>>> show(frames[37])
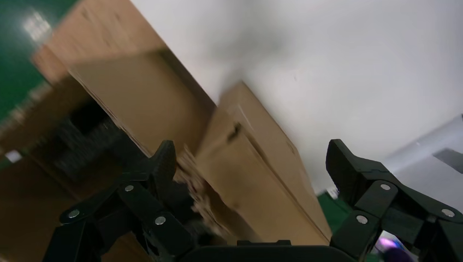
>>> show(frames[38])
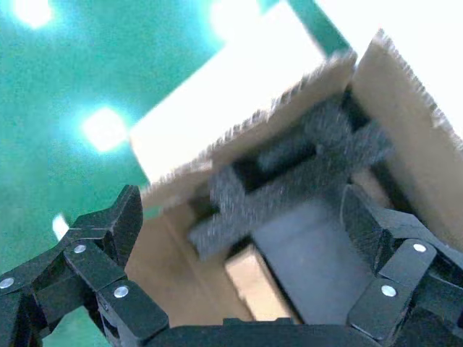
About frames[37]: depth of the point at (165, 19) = 377 mm
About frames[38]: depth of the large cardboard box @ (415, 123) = 223 mm
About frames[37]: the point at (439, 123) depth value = 494 mm
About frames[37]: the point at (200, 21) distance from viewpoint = 380 mm
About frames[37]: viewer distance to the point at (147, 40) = 391 mm
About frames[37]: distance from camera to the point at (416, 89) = 452 mm
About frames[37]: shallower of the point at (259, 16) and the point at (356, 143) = the point at (259, 16)
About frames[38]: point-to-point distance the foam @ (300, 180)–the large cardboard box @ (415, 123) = 116 mm
